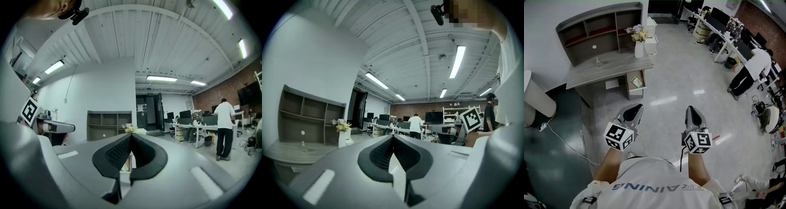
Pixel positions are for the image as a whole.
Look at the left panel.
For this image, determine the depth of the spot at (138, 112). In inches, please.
159.1 inches
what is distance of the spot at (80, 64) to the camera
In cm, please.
156.6 centimetres
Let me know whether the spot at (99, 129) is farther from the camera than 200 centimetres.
no
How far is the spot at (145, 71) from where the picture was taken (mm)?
2284 millimetres
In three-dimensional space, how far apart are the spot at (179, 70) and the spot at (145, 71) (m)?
1.485 metres
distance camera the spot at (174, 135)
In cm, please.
285.5 centimetres
